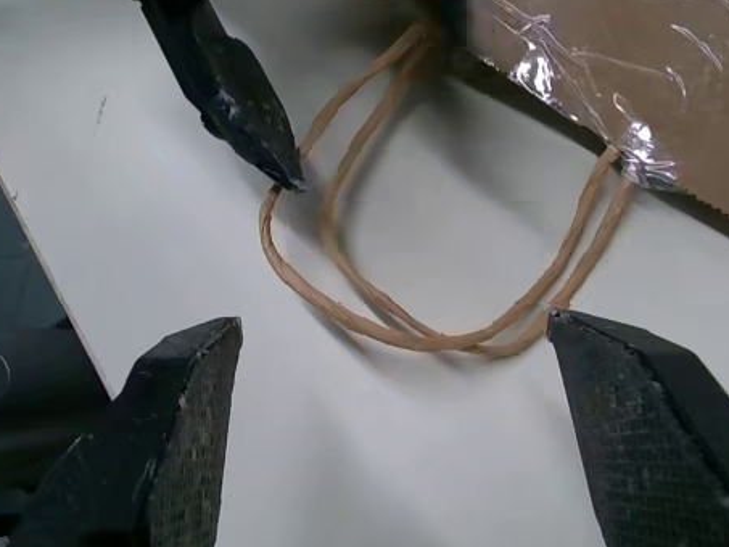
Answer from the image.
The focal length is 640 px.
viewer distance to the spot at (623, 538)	78 mm
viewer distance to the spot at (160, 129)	207 mm
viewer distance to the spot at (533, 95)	187 mm
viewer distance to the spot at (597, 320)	96 mm
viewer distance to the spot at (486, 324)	155 mm
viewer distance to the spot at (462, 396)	147 mm
